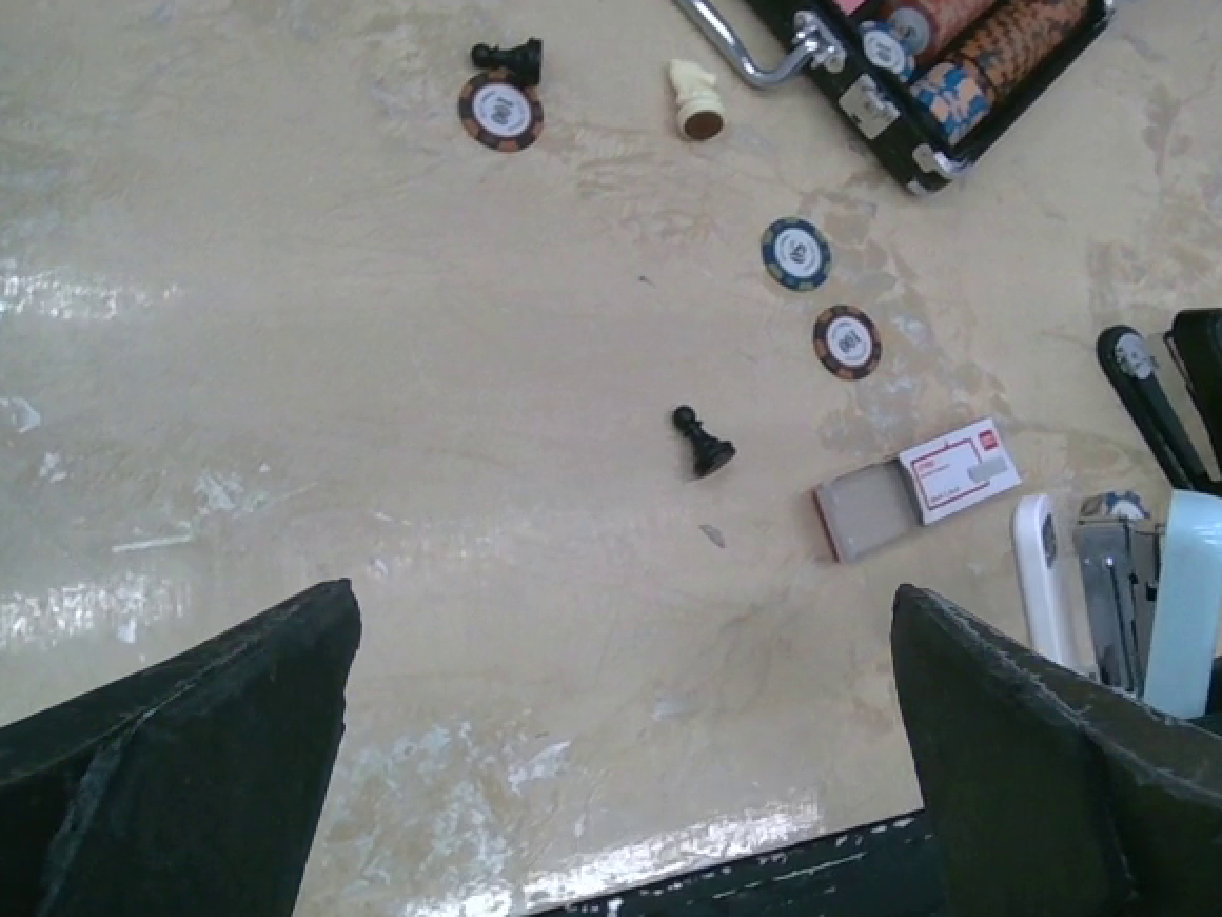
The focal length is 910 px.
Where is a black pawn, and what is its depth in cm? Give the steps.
Location: (519, 60)
Edges: (472, 62), (540, 62)
Span in pixels = 540 - 472 = 68 px
Actual span ≈ 3.1 cm
Depth = focal length * actual span / span in pixels = 910 * 3.1 / 68 = 41.5 cm
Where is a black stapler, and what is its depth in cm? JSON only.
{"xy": [1208, 348], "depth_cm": 48.6}
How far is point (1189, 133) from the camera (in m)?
0.62
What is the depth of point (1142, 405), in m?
0.53
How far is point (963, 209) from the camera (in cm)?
52.0
